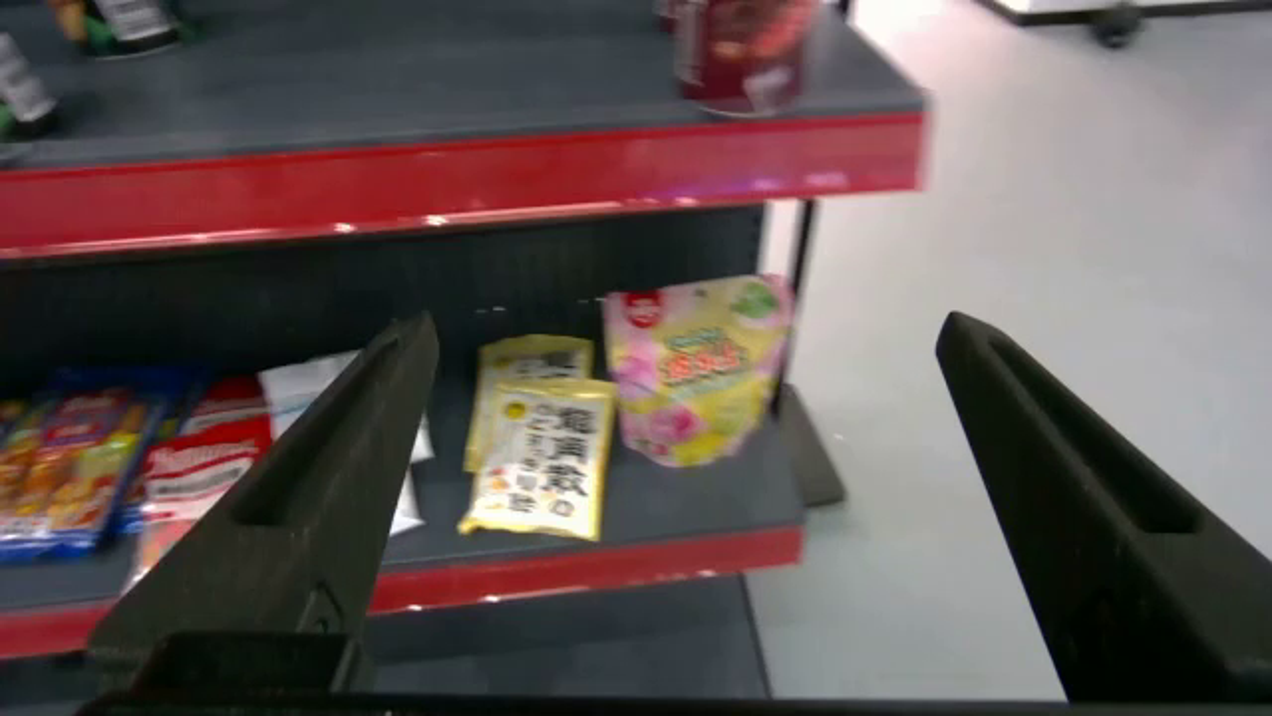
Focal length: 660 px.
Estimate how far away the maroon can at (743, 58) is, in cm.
32.2
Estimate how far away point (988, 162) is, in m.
2.030
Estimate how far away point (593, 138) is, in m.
0.321
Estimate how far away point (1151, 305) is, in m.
1.666
